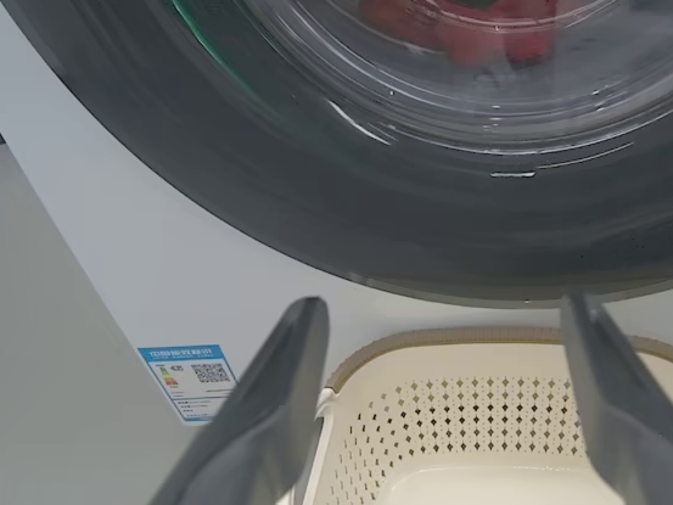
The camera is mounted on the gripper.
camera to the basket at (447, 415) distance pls 18.2 inches.
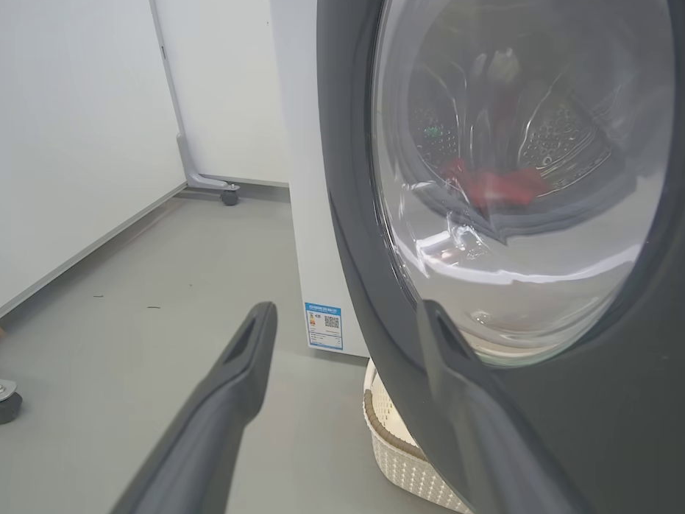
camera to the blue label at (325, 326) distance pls 23.7 inches.
